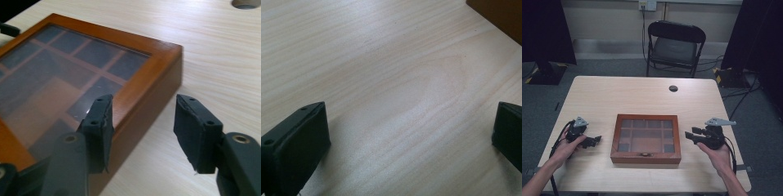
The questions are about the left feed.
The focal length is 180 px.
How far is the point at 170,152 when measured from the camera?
190 mm

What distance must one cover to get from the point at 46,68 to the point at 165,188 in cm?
20.2

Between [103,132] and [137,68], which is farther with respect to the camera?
[137,68]

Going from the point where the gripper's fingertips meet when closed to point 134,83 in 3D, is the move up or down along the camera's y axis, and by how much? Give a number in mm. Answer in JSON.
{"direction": "up", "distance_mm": 21}

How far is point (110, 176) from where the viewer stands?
0.592 ft

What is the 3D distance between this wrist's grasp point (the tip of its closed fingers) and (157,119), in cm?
10.9

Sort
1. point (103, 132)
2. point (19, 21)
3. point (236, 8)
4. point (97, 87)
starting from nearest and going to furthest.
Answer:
point (103, 132) < point (97, 87) < point (236, 8) < point (19, 21)

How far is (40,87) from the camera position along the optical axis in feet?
0.70

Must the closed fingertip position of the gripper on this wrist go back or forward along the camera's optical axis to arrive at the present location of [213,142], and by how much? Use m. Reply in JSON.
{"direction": "back", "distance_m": 0.039}

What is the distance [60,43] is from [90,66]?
85mm

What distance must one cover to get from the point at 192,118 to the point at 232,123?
5.64 inches

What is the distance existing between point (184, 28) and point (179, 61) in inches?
5.77

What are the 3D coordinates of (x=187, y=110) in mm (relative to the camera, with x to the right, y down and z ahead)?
(27, 6, 85)

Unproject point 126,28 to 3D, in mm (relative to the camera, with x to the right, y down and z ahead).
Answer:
(-9, -139, 352)

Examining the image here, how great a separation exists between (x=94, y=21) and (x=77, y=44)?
0.567ft

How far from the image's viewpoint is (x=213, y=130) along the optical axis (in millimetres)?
72

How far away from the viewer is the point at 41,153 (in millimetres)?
154

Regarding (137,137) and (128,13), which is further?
(128,13)

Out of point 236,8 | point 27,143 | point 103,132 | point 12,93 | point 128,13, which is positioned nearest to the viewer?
point 103,132

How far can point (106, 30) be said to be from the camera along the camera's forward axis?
251mm

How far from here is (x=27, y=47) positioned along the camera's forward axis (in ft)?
0.92

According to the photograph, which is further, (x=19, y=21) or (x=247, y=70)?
(x=19, y=21)

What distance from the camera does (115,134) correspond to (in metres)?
0.15

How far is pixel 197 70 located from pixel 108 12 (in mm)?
265

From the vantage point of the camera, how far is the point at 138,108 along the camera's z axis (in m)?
0.17

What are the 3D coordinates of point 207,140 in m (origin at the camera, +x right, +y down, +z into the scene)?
(0.032, 0.017, 0.073)

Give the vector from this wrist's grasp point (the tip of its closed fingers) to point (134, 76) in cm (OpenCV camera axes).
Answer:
(-0.4, -2.9, 7.0)
